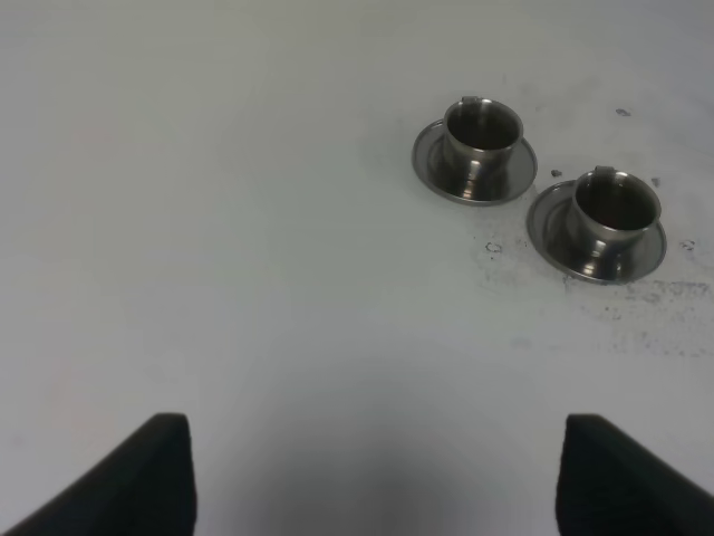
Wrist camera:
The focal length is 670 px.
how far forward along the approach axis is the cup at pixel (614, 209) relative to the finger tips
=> 34.1 cm in the pointing direction.
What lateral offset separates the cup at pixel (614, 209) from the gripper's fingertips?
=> Around 17.0 cm right.
